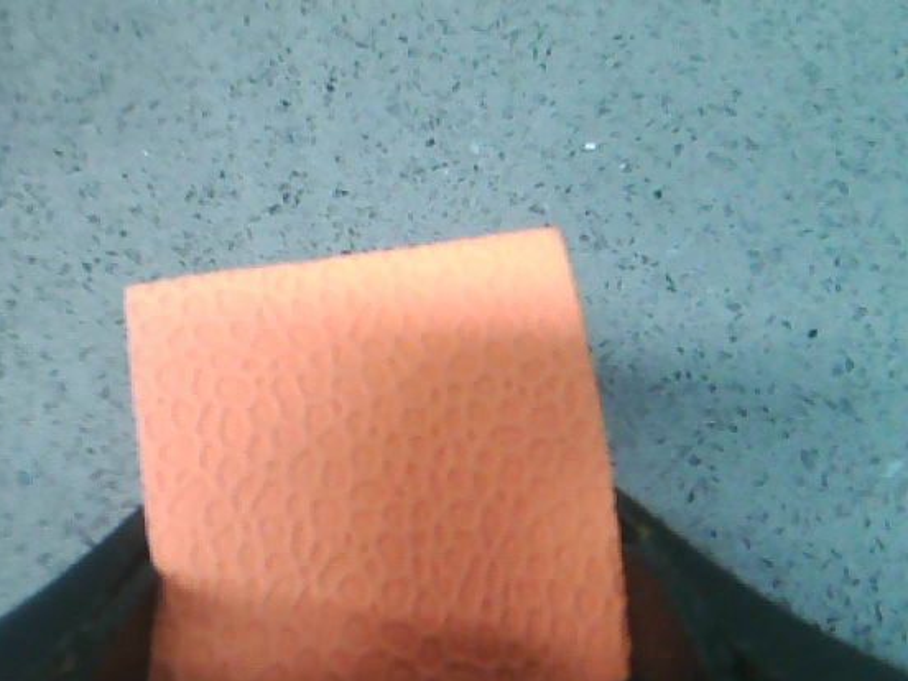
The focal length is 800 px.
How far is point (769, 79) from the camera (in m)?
0.202
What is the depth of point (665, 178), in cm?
19.2
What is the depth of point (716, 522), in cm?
16.3
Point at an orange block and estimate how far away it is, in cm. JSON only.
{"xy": [384, 533], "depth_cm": 9.3}
